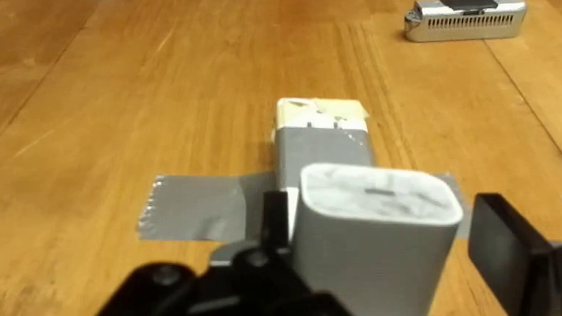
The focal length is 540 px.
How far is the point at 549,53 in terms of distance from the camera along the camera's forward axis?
393mm

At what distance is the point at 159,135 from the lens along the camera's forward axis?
0.31 meters

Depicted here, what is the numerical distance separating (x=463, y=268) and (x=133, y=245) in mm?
142

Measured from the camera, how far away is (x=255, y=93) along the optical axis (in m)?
0.35

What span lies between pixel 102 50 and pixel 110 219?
199 millimetres

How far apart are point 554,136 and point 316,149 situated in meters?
0.15

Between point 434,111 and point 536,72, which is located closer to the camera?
point 434,111

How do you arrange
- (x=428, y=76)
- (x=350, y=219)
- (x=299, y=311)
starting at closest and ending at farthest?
(x=299, y=311)
(x=350, y=219)
(x=428, y=76)

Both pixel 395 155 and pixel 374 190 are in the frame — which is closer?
pixel 374 190

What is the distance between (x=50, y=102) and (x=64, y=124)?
3.2cm

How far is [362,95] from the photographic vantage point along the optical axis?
348 millimetres

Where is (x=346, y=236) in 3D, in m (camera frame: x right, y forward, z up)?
(0.017, 0.138, -0.020)

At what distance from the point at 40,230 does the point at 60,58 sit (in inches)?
7.51

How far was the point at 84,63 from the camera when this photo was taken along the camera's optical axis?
39.2 cm

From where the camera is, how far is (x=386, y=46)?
0.41 metres

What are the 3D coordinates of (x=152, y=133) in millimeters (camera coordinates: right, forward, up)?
(-73, 314, 14)

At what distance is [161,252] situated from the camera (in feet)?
0.77

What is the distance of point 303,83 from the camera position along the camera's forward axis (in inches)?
14.28

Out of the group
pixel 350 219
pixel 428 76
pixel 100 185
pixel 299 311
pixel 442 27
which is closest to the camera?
pixel 299 311

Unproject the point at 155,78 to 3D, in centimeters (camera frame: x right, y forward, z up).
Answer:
(-8.4, 37.3, 5.3)

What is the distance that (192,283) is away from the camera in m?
0.11

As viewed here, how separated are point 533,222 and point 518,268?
0.12 metres

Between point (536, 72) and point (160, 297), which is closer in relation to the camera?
point (160, 297)
